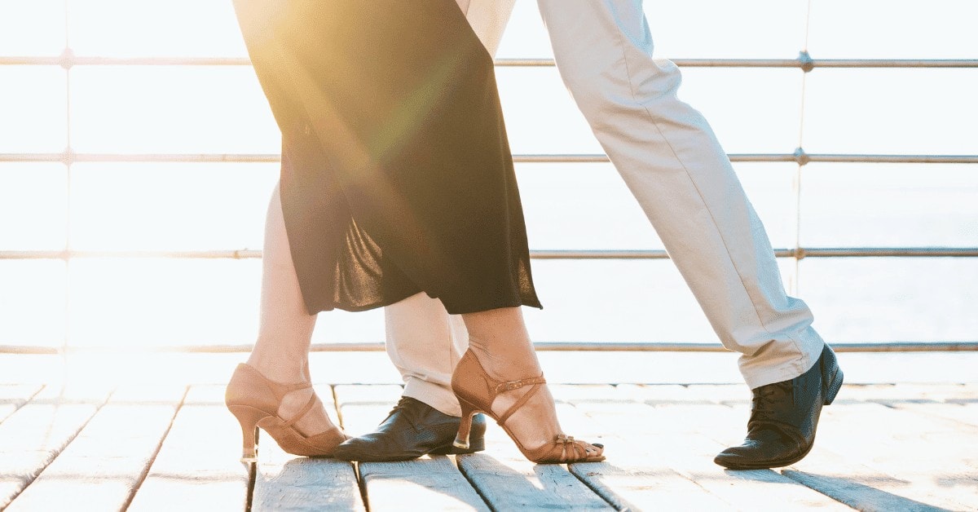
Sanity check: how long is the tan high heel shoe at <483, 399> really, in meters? 0.24 meters
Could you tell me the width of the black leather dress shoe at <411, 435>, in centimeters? 9 centimeters
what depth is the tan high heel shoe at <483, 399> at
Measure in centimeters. 216 centimeters
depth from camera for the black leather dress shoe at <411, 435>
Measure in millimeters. 2246 millimeters
